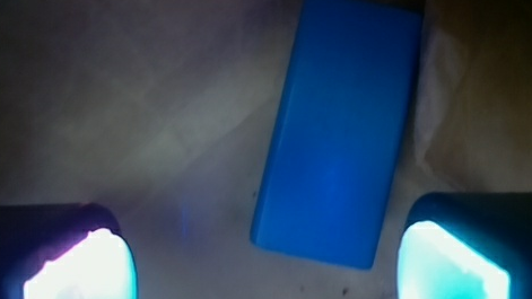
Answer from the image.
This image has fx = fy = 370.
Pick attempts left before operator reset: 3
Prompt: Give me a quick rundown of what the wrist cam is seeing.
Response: A plain blue rectangular block lies on a pale, wrinkled surface. The two gripper fingertips show at the lower left and lower right, with bright glowing patches on them.

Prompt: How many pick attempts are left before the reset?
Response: 3 attempts

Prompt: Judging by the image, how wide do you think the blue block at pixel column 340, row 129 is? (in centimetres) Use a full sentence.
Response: Width-wise, the blue block at pixel column 340, row 129 comes in at 3.0 cm.

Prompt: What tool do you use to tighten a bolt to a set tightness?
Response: A torque wrench

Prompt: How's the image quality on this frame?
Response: Dim and grainy, with blown-out highlights

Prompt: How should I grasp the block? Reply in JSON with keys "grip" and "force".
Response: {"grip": "pinch across the two long sides, near the middle", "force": "gentle to start, increase only if it slips"}

